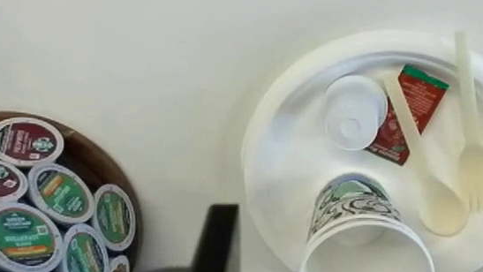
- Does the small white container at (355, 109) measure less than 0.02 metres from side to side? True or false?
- False
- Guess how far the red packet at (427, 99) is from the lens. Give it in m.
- From the lens, the red packet at (427, 99) is about 0.482 metres away.
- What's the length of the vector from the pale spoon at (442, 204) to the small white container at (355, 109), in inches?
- The distance from the pale spoon at (442, 204) to the small white container at (355, 109) is 4.3 inches.
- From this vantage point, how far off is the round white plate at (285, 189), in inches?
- The round white plate at (285, 189) sits 20.4 inches from the camera.
